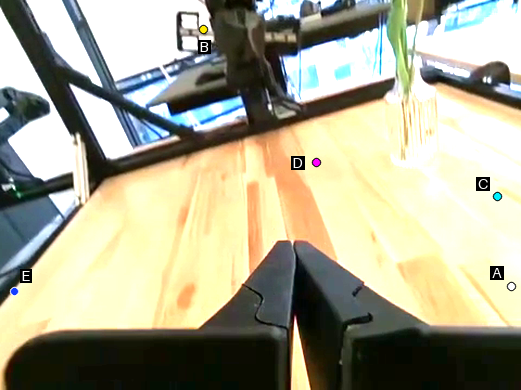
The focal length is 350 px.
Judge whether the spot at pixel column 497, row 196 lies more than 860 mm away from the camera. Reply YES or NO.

NO

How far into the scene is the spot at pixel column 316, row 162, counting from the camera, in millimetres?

544 mm

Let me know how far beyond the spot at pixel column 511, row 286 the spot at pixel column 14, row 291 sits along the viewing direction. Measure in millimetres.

195 mm

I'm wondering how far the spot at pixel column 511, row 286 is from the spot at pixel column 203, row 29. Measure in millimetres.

479 mm

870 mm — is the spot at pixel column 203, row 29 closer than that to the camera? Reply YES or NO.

YES

